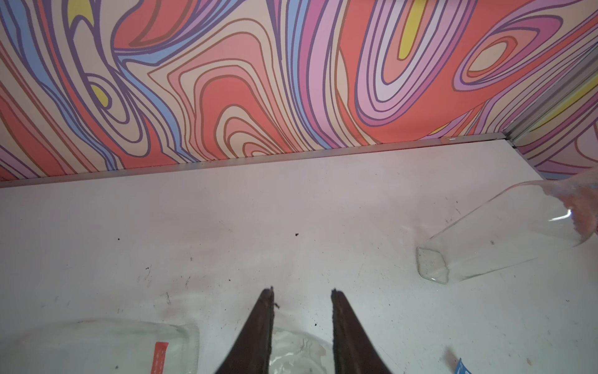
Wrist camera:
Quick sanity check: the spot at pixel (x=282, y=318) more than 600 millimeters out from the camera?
nope

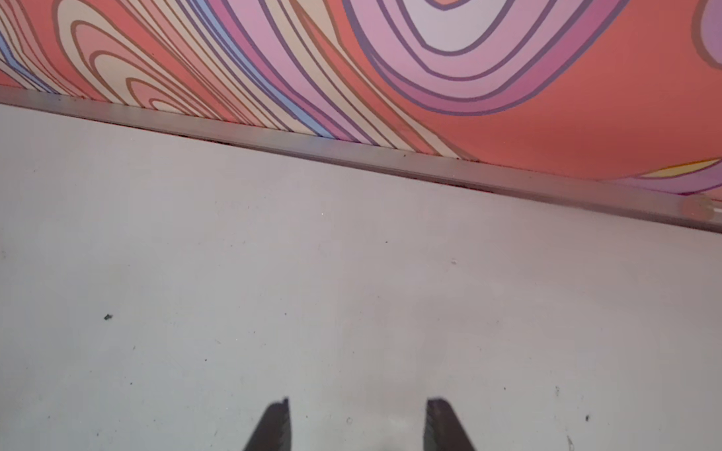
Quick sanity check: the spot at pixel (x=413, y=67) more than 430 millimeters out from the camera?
nope

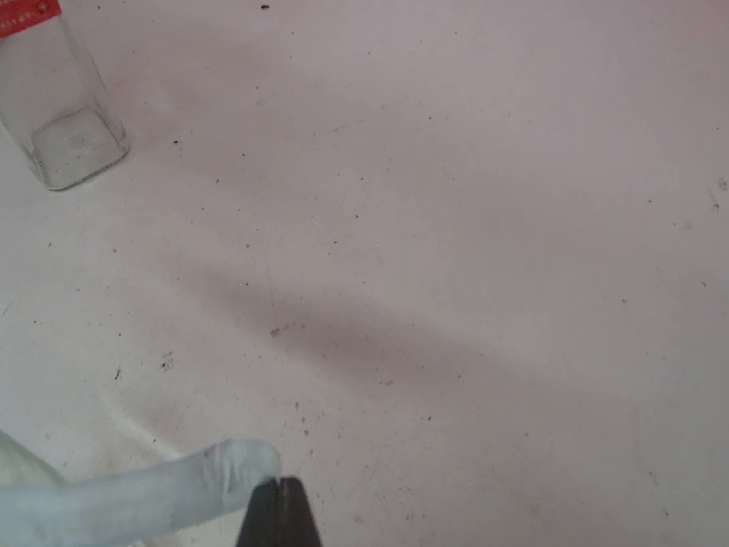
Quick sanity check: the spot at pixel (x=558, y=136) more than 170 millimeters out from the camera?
yep

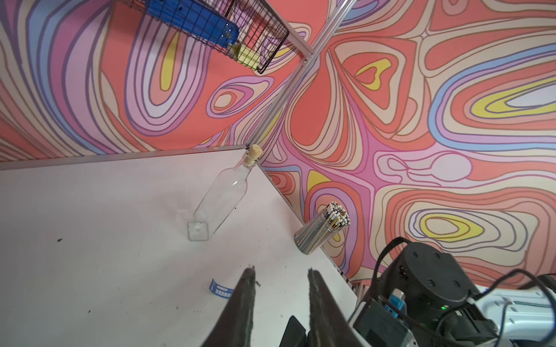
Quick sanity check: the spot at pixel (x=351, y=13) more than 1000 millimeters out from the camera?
nope

